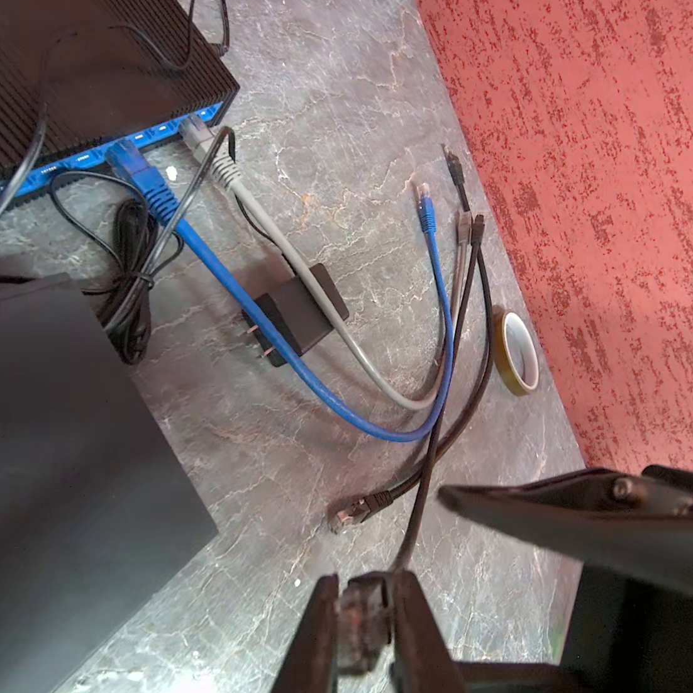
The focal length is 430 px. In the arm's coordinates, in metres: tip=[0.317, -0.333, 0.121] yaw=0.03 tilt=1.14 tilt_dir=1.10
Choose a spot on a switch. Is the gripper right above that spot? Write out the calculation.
Switch: pixel (17, 65)
Where the gripper would land: (363, 600)
Offset right in the image ≈ -0.092 m
Offset up in the image ≈ 0.154 m
Image right, in the arm's axes = (cos(yaw), sin(yaw)) = (cos(0.03), sin(0.03)) = (1.000, 0.030)
Image up, in the arm's axes = (-sin(yaw), cos(yaw)) = (-0.030, 1.000)
Move = offset right × image right + offset up × image up = -0.092 × (1.000, 0.030) + 0.154 × (-0.030, 1.000) = (-0.097, 0.151) m
Target = tip + move = (0.317, -0.333) + (-0.097, 0.151) = (0.220, -0.182) m
Distance to move = √((-0.097)² + 0.151²) = 0.179 m
Lined up (within 0.02 m)? 0.179 ≥ 0.02, so no
